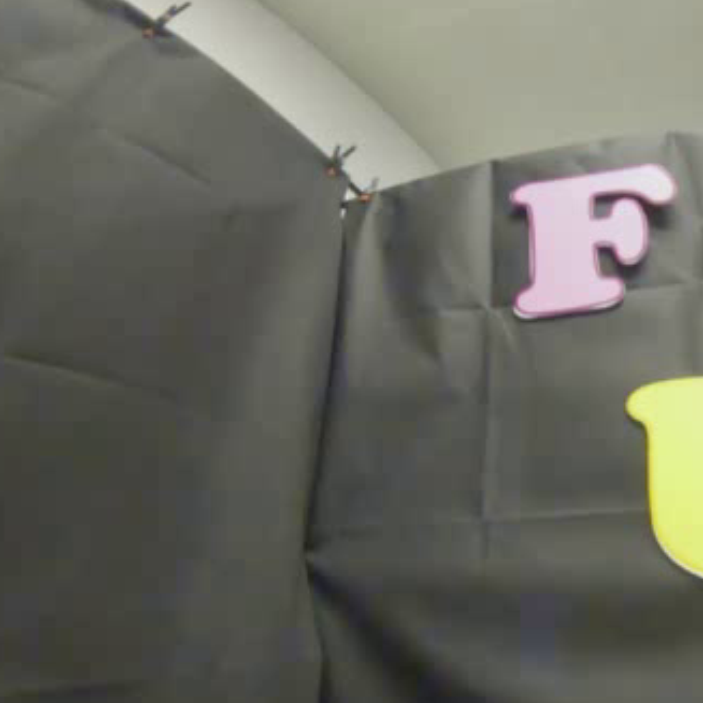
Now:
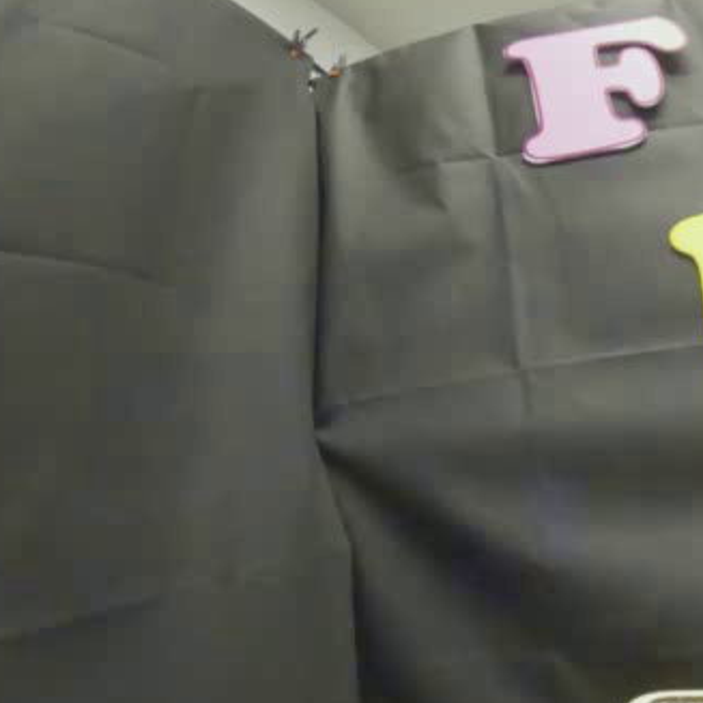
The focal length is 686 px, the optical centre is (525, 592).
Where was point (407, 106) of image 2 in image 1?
[420, 245]
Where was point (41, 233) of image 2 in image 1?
[88, 353]
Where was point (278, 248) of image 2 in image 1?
[293, 381]
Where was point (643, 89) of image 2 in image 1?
[628, 244]
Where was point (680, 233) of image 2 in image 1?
[636, 400]
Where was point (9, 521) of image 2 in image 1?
[36, 602]
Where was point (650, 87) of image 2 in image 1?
[635, 242]
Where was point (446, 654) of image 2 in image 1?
out of view
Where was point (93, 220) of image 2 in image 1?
[133, 345]
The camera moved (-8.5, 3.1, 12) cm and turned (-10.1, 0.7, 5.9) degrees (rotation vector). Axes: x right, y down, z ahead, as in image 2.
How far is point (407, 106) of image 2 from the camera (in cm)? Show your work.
Same point in image 1: (420, 245)
Lens distortion: too large to triangulate
Depth ≈ 82.3 cm
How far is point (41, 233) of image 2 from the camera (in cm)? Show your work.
Same point in image 1: (88, 353)
Lens distortion: too large to triangulate
Depth ≈ 47.4 cm
